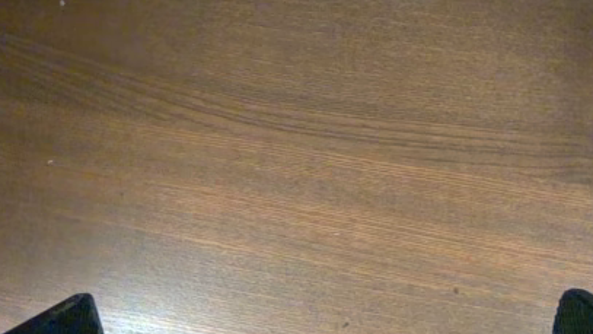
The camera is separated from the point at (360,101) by 40.6 cm.
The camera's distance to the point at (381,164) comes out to 39.8 cm.
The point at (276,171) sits 41.8 cm from the camera.
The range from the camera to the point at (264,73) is 42.8 cm.
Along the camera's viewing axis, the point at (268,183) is 41.8 cm out.
